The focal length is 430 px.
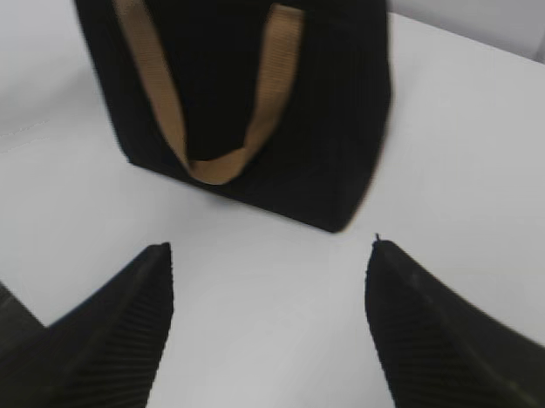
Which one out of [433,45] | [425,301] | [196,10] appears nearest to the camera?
[425,301]

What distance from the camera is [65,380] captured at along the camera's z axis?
6.3cm

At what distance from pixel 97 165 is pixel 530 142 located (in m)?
0.419

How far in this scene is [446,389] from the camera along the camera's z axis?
0.245ft

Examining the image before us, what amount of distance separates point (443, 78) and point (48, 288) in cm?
43.6

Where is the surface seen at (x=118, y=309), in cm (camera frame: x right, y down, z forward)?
(-3.0, 2.1, 8.5)

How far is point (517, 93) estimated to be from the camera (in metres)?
0.432

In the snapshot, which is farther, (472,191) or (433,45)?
(433,45)

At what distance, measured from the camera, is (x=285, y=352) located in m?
0.306

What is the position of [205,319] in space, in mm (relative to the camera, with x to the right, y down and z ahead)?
(-51, 87, 328)

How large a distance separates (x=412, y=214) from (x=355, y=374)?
13.7 centimetres

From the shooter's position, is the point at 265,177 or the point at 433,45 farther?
the point at 433,45

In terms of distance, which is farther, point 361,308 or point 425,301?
point 361,308

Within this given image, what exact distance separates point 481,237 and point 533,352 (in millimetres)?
293

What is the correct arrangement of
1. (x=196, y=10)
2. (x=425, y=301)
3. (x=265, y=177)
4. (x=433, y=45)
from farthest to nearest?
(x=433, y=45) > (x=265, y=177) > (x=196, y=10) > (x=425, y=301)

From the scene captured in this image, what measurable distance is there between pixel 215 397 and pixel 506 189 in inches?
11.12

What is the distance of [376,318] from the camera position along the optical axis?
0.113 m

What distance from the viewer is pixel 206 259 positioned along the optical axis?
0.358 metres

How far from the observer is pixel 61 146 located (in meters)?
0.460

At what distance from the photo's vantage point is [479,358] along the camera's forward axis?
0.068 m

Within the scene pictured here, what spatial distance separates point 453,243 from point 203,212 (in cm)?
21.2

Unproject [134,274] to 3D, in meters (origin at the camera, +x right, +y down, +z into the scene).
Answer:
(-0.031, 0.016, 0.098)

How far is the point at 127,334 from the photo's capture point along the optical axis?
8.8 centimetres
